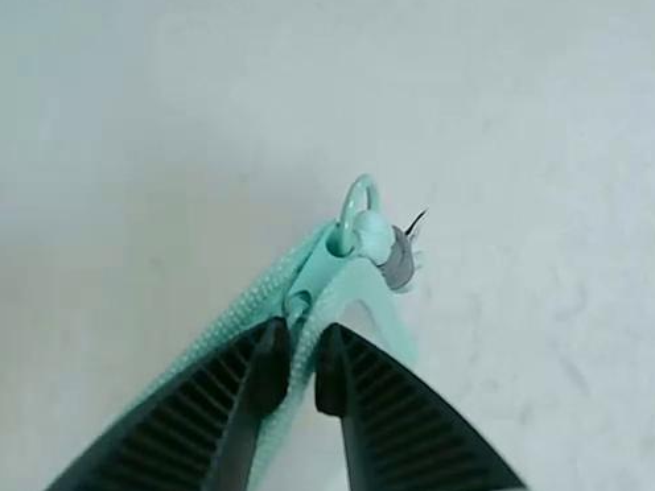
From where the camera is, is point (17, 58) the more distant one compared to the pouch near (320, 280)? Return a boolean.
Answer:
true
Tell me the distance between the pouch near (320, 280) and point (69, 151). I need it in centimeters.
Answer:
26.7 centimetres
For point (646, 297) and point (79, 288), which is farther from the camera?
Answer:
point (79, 288)
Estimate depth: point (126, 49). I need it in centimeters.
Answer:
36.9 centimetres
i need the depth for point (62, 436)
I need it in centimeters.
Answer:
32.9 centimetres
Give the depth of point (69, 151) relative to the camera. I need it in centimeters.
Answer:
36.2 centimetres
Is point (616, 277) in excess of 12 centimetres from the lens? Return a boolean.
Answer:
true
